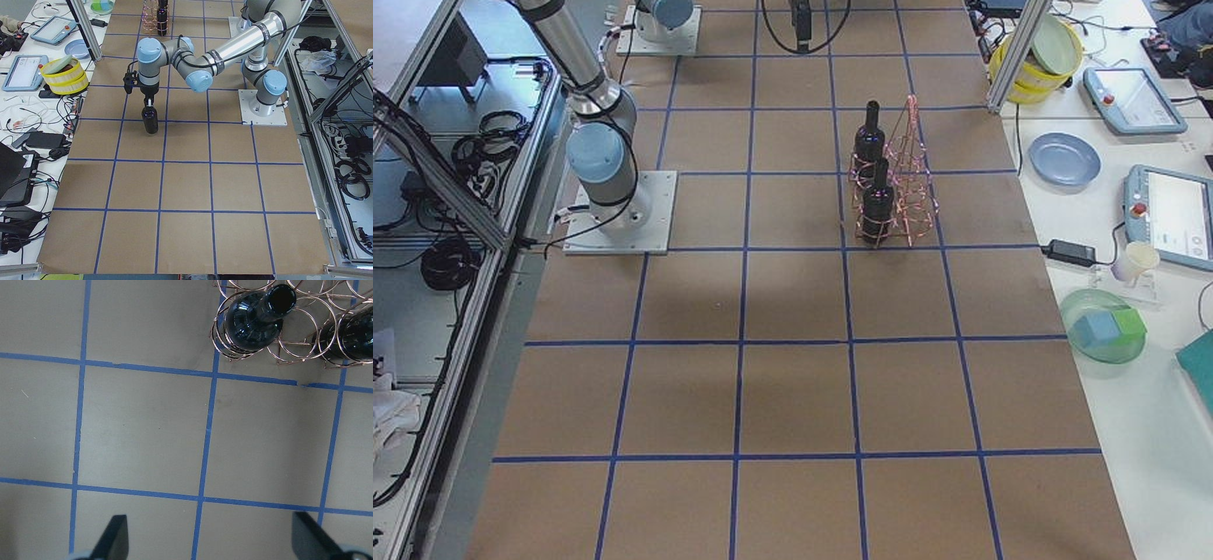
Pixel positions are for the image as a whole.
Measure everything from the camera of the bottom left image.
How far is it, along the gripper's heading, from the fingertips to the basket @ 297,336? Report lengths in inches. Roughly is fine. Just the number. 14
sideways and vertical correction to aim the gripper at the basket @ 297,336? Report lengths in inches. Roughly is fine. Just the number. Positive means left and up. [-7, 7]
